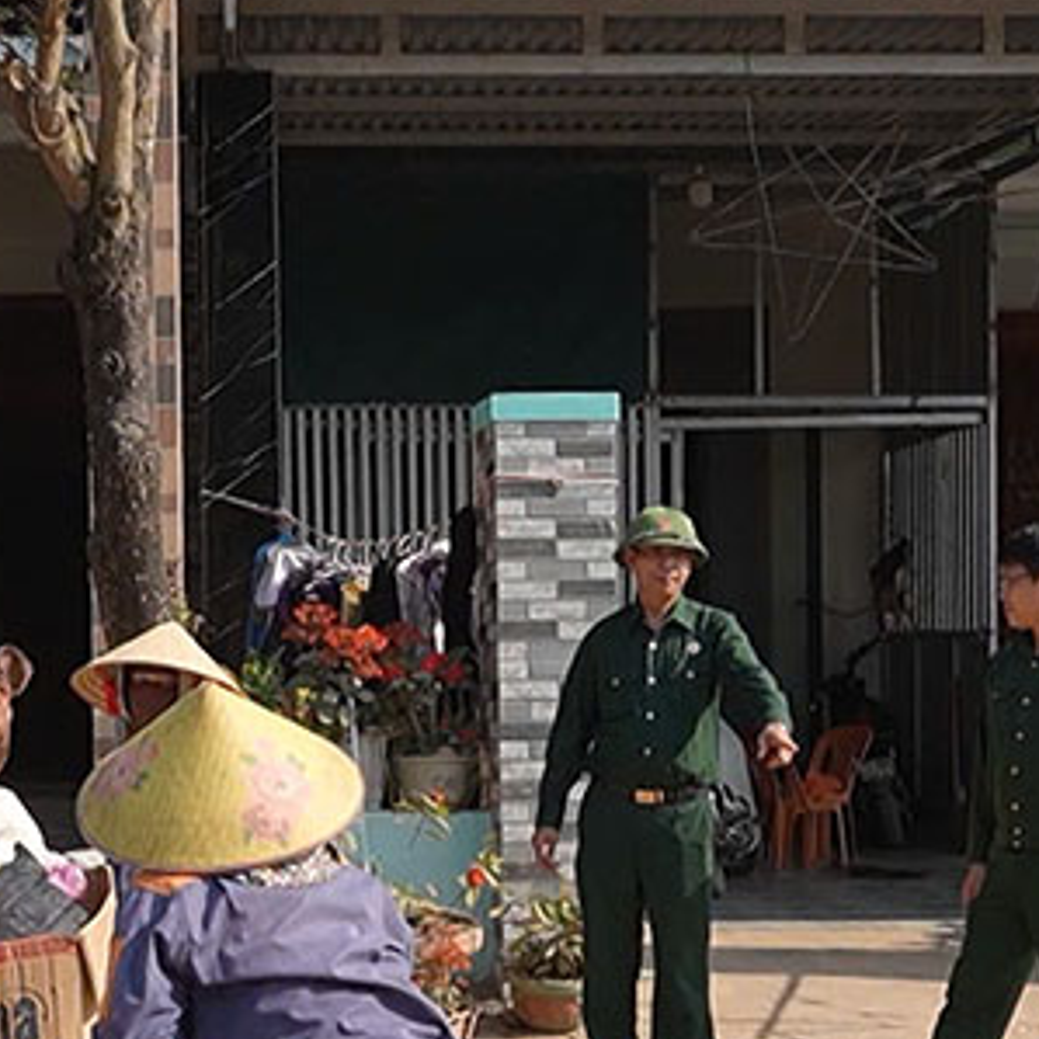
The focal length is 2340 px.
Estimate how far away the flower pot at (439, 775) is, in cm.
803.9
